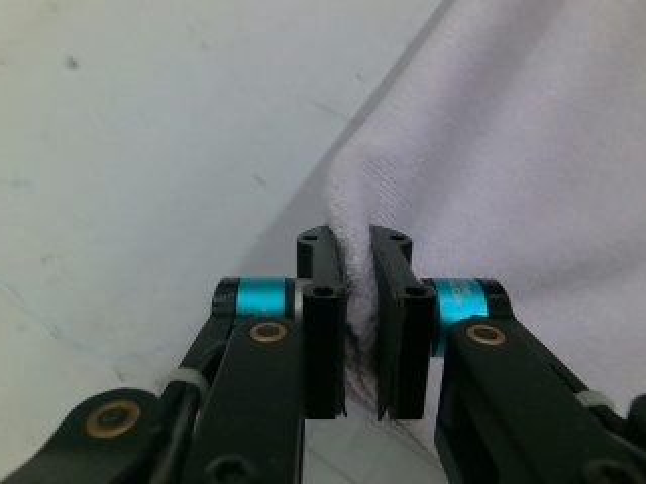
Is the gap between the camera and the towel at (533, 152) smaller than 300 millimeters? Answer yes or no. yes
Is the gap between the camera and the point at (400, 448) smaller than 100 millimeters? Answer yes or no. no
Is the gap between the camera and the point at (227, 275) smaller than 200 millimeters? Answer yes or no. yes
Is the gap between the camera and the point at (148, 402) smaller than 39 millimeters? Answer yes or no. no
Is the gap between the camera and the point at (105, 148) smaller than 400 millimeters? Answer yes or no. yes
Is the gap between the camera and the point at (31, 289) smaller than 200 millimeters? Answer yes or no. yes
